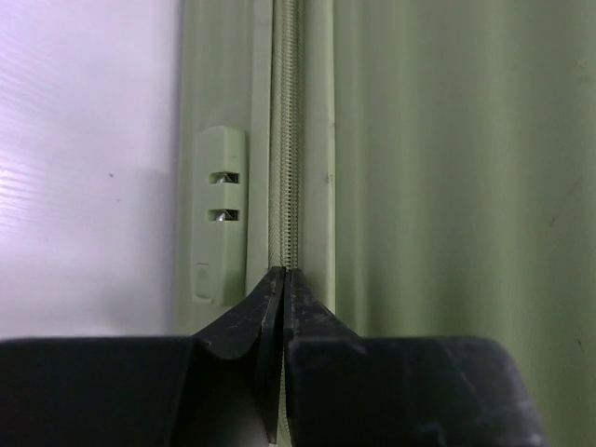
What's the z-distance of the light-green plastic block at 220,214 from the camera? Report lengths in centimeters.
The light-green plastic block at 220,214 is at a depth of 15.0 centimeters.
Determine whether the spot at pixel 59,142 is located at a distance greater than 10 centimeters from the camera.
yes
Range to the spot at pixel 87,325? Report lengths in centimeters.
The camera is separated from the spot at pixel 87,325 by 19.9 centimeters.
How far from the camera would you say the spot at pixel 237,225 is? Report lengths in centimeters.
In this image, the depth of the spot at pixel 237,225 is roughly 14.7 centimeters.
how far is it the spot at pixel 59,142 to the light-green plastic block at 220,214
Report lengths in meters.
The 3D distance between the spot at pixel 59,142 and the light-green plastic block at 220,214 comes to 0.119 meters.
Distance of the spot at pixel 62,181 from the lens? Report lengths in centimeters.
From where the picture was taken, the spot at pixel 62,181 is about 19.4 centimeters away.
